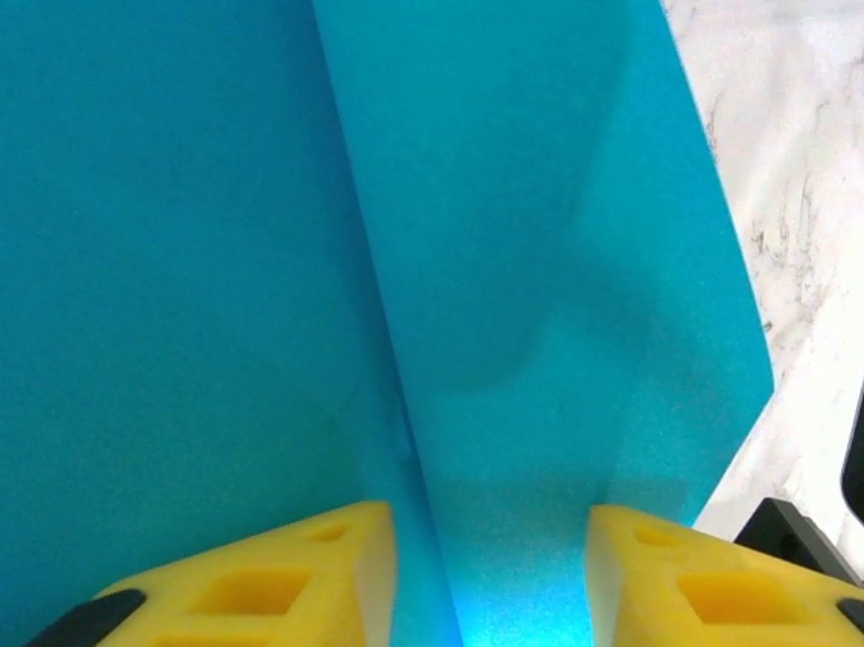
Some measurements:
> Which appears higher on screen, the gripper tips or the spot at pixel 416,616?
the gripper tips
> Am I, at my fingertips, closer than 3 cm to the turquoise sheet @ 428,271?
nope
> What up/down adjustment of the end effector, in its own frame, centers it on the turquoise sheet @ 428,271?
3.9 cm up
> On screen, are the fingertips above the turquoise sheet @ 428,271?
nope
